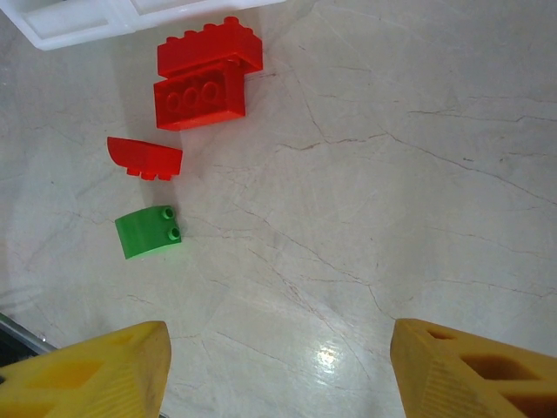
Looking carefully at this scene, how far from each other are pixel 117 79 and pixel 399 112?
0.773 feet

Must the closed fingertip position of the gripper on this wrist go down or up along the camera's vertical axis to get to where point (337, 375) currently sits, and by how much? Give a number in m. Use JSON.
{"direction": "down", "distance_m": 0.067}

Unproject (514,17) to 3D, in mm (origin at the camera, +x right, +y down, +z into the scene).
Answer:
(111, -89, 157)

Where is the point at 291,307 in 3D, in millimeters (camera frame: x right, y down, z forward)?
(11, 64, 223)

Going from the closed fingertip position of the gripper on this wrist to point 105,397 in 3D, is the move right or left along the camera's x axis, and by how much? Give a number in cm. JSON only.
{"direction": "left", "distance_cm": 3.2}

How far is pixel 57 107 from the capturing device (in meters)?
0.34

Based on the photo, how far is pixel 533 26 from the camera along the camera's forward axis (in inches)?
6.06

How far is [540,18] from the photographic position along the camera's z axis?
0.15 meters

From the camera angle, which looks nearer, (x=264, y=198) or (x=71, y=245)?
(x=264, y=198)

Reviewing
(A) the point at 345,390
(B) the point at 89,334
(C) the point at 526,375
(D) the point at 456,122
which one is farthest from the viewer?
(B) the point at 89,334

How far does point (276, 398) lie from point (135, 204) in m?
0.19

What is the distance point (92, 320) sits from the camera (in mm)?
329

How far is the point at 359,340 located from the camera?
0.662ft

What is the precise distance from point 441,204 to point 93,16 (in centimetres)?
26.4

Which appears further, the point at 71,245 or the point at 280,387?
the point at 71,245

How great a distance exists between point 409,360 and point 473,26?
16.3 centimetres

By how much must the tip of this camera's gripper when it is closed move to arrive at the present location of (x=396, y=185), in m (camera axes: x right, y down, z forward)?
(0.065, -0.049, 0.094)

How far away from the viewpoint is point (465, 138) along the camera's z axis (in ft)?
0.56

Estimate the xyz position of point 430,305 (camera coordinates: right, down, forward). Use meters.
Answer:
(0.083, 0.051, 0.182)

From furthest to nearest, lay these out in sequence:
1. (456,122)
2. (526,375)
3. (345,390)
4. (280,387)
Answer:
(280,387) → (345,390) → (456,122) → (526,375)

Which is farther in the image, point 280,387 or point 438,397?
point 280,387

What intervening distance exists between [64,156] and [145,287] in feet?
0.53

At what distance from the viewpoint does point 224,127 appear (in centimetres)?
24.0

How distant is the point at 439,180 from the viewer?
176 millimetres

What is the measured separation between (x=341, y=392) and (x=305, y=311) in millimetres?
53

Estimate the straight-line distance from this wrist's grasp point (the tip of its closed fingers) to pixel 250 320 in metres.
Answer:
0.15

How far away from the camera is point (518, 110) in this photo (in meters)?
0.16
